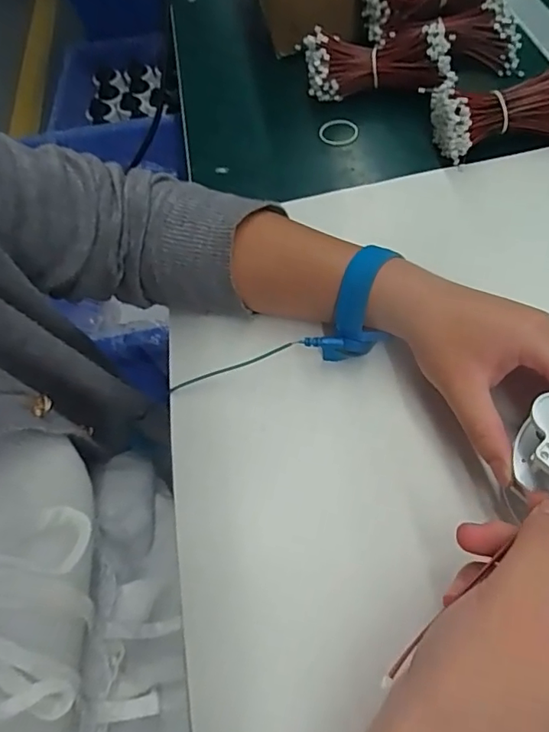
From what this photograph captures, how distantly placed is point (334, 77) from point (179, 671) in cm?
46.0

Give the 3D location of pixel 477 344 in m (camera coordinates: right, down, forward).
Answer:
(0.105, -0.011, 0.249)

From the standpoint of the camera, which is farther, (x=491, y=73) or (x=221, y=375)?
(x=491, y=73)

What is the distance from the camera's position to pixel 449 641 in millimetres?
187

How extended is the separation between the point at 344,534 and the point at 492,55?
0.438 meters

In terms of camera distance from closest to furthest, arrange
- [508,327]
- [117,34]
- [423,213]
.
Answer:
1. [508,327]
2. [423,213]
3. [117,34]

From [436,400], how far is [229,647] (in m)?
0.168

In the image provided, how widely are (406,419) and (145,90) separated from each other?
145.0cm

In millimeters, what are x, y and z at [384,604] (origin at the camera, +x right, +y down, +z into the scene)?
(61, 124, 274)

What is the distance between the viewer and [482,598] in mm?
189

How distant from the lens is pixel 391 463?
0.993ft

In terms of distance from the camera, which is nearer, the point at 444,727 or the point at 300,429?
the point at 444,727

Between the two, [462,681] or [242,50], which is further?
[242,50]

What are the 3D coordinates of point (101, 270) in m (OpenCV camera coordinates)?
(-0.097, -0.059, 0.344)

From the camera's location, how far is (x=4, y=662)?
21.7 cm

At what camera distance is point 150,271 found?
347 millimetres

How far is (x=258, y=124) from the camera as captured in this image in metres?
0.482

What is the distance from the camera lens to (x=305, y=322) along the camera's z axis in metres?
0.343

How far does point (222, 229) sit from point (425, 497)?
197 millimetres

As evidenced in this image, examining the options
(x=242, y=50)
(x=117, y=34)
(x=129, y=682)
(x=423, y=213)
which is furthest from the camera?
(x=117, y=34)

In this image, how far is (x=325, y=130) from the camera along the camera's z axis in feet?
1.458

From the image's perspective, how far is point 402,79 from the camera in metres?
0.434

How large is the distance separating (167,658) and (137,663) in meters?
0.020
